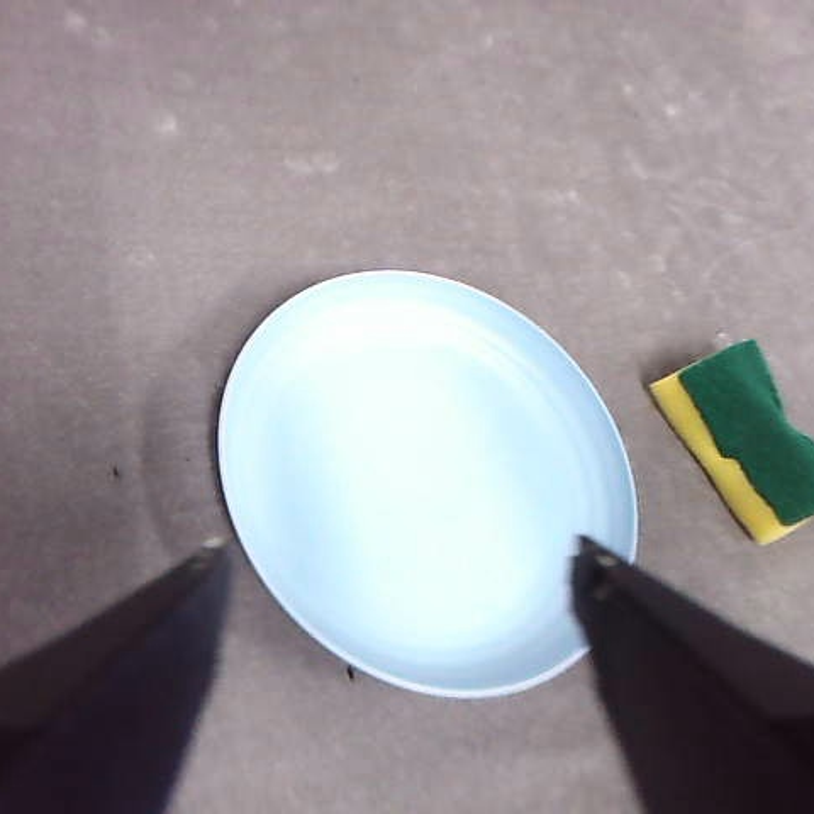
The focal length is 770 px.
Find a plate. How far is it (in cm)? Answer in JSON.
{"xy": [421, 457], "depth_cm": 36.6}
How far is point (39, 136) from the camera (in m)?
0.38
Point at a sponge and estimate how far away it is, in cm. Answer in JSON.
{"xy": [775, 479], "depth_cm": 41.4}
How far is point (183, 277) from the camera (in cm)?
37.1
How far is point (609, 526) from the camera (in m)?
0.38
